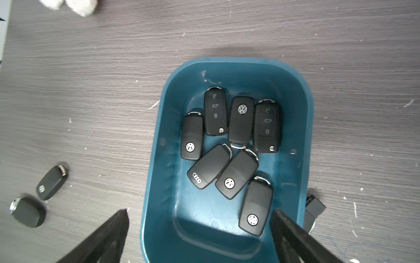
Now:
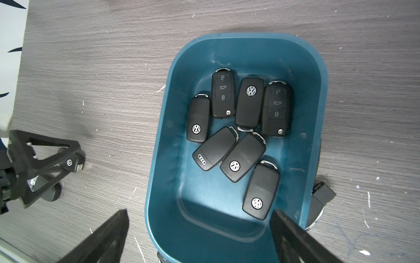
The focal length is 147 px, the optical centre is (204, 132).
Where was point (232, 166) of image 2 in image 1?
[227, 183]
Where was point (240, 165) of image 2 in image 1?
[235, 182]
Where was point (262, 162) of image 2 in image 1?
[255, 178]
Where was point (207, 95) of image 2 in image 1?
[199, 113]
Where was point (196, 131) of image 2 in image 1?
[190, 149]
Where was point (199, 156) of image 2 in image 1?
[194, 174]
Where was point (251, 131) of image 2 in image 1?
[244, 148]
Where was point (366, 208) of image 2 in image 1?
[354, 218]
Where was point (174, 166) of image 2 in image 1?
[168, 185]
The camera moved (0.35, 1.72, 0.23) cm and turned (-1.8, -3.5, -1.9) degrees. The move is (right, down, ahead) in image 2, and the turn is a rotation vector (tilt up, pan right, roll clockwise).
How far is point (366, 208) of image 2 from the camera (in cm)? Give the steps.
In image 1: (354, 218)
Lens distortion: small, but non-square pixels can throw off triangulation
Depth ≈ 17.2 cm
